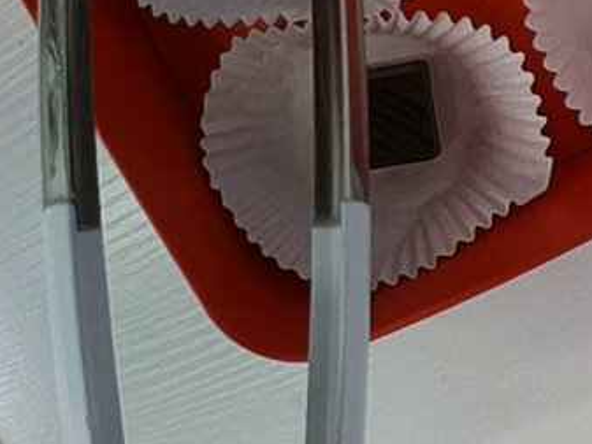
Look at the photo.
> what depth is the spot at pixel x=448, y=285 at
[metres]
It's 0.124 m away.
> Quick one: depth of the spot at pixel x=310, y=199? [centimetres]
I'd estimate 16.0 cm.
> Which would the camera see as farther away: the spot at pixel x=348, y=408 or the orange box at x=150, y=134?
The orange box at x=150, y=134, by depth.
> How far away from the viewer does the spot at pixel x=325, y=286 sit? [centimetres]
Roughly 6.5 cm from the viewpoint.
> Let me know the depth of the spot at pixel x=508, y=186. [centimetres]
14.0 cm or so.
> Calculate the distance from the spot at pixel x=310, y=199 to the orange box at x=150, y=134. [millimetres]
Around 46 mm, point to point.
